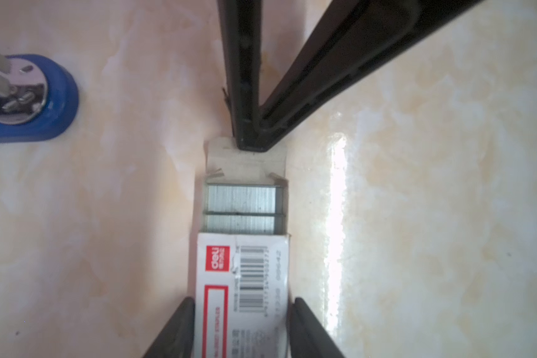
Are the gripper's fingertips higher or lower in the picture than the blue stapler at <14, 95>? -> lower
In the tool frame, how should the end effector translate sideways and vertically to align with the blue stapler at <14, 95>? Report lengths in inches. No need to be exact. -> left 4 in / up 3 in
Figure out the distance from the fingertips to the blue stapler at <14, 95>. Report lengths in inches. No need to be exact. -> 5 in
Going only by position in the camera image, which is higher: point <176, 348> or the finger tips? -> the finger tips
